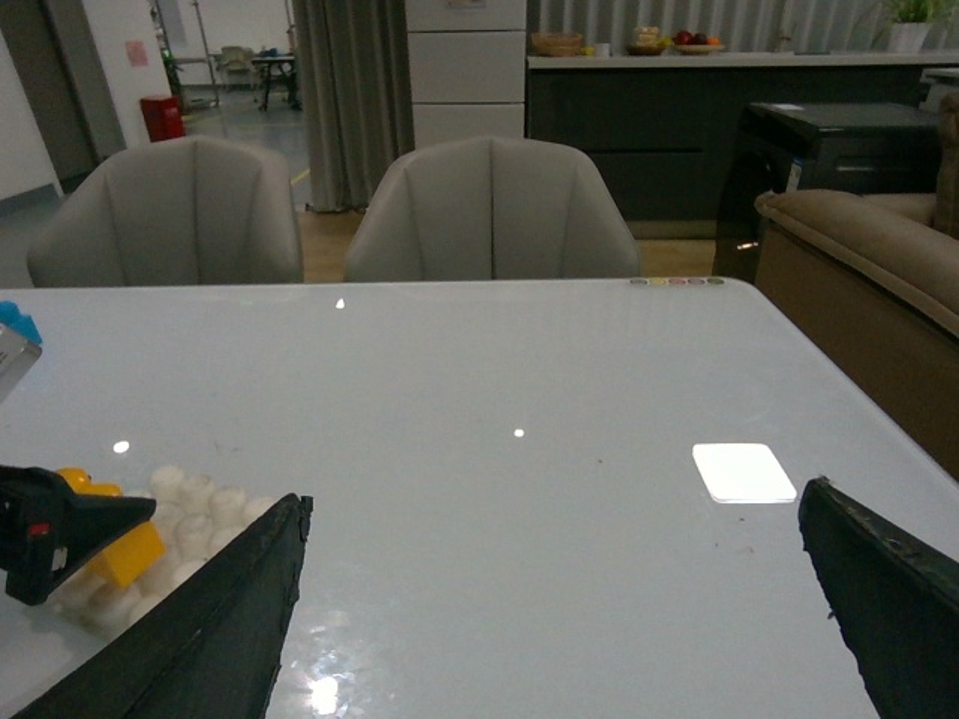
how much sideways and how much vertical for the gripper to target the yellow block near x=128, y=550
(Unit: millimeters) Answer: Move the gripper 223 millimeters left and 208 millimeters down.
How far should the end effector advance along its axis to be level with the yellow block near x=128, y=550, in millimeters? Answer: About 179 millimeters.
